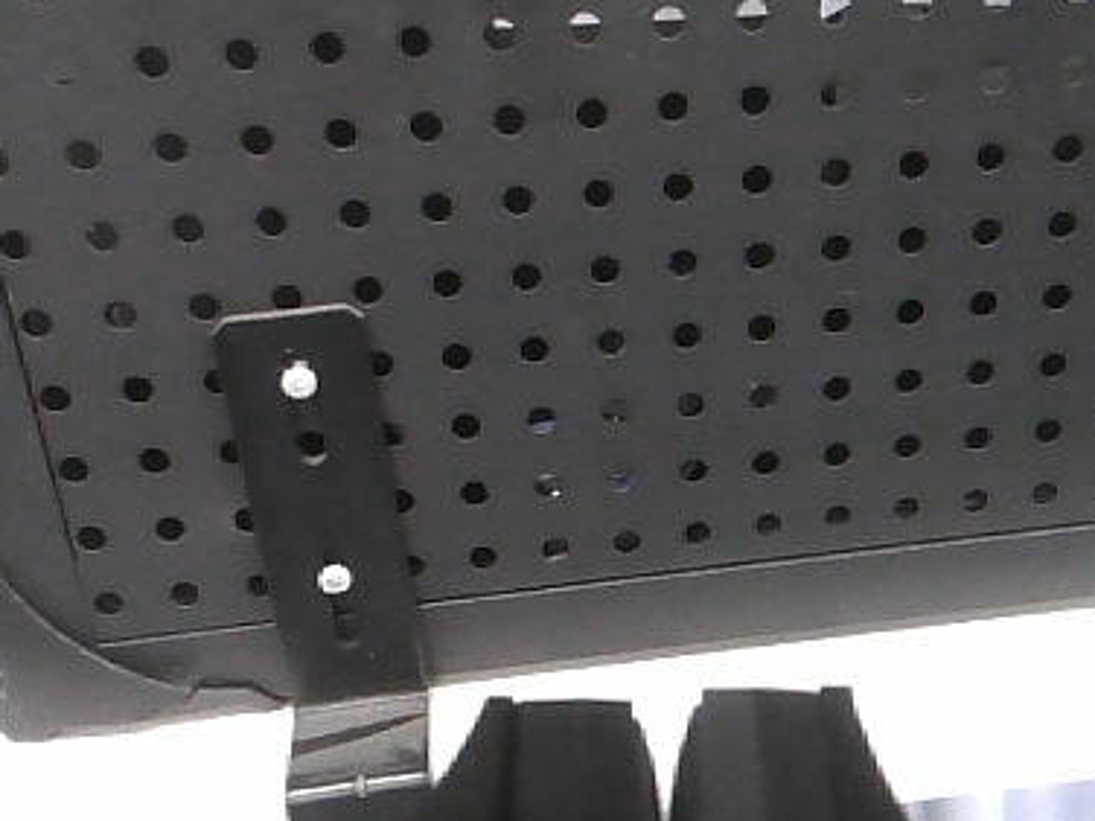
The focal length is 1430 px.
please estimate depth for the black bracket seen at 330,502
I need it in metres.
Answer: 0.304 metres
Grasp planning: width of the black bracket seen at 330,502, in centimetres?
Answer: 3.1 centimetres
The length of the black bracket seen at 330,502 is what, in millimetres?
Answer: 101 millimetres
